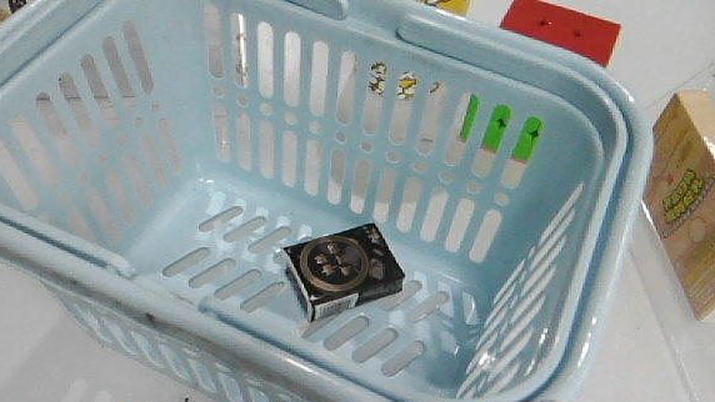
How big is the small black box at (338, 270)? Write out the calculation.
Actual span ≈ 7.1 cm
Edges: (298, 284), (390, 253)
Apparent span = √((390 - 298)² + (284 - 253)²) = 97 px
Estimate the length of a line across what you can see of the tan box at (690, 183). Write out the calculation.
Actual span ≈ 15.7 cm
Edges: (690, 91), (690, 302)
Apparent span = 302 - 91 = 211 px
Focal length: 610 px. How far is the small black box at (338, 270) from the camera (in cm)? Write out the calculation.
Distance = focal length × actual span / apparent span = 610 × 7.1 / 97 = 44.6 cm
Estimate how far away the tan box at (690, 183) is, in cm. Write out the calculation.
Distance = focal length × actual span / apparent span = 610 × 15.7 / 211 = 45.4 cm
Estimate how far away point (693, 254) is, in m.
0.450
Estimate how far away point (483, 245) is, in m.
0.427
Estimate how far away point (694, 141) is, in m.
0.446
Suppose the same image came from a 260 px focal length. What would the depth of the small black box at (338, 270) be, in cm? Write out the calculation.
Distance = focal length × actual span / apparent span = 260 × 7.1 / 97 = 19.0 cm
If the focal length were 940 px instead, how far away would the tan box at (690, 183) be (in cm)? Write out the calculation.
Distance = focal length × actual span / apparent span = 940 × 15.7 / 211 = 69.9 cm
